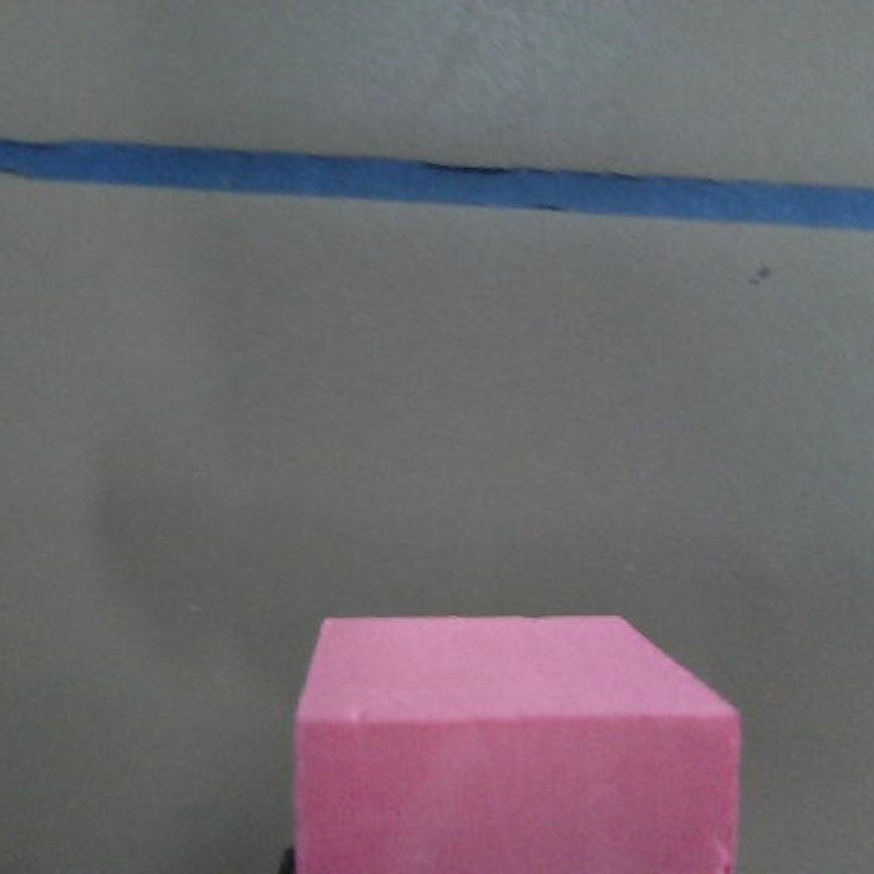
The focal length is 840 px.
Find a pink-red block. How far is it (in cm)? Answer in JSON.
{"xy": [508, 745], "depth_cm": 9.5}
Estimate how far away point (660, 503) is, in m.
0.202
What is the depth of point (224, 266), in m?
0.203
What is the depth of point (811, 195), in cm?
20.3
